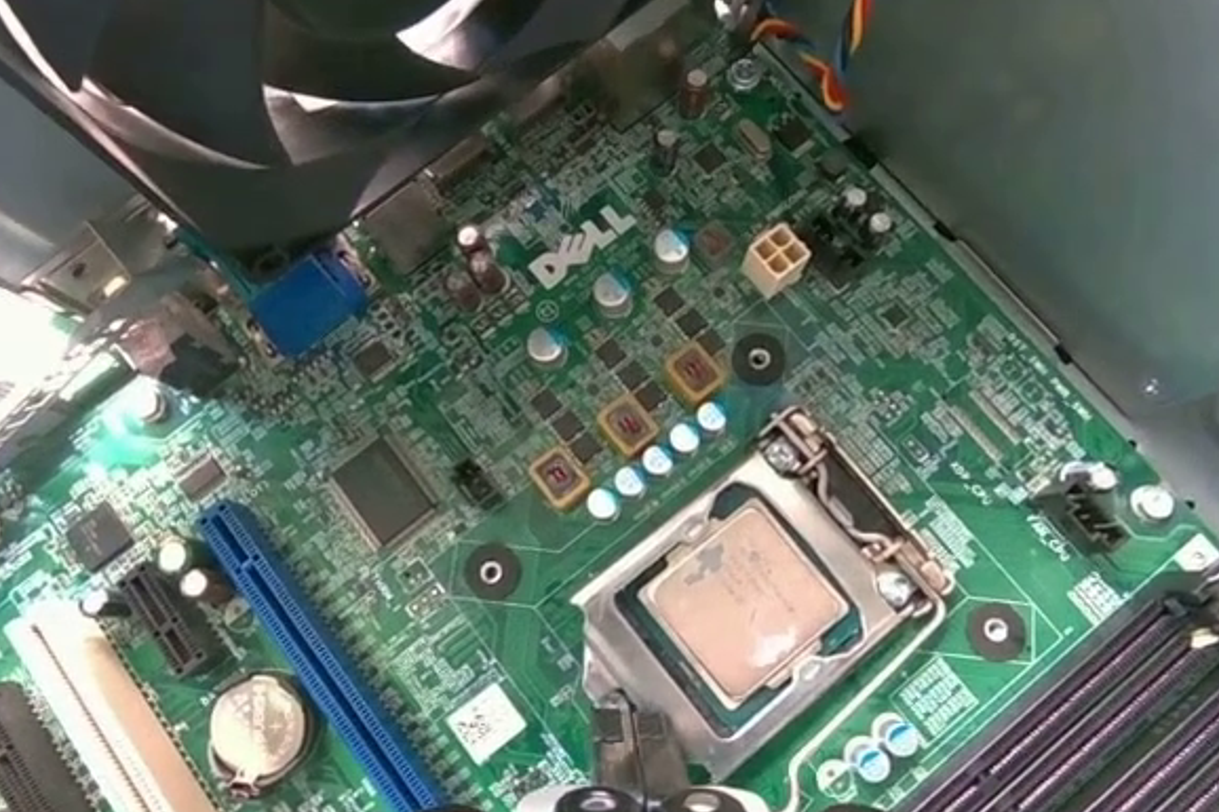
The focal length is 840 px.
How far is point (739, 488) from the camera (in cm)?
17.1
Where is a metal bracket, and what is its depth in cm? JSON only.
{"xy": [842, 515], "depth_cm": 17.0}
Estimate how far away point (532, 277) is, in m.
0.186
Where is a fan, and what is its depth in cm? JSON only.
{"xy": [336, 30], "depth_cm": 10.2}
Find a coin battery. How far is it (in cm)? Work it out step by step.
Position in the image: (258, 726)
Endpoints: (211, 762), (306, 699)
Apparent span = √((306 − 211)² + (762 − 699)²) = 114 px
Actual span ≈ 2.3 cm
Depth = focal length × actual span ÷ apparent span = 840 × 2.3 ÷ 114 = 16.9 cm
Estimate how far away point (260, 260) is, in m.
0.129
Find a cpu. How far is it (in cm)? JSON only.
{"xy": [753, 602], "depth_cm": 16.4}
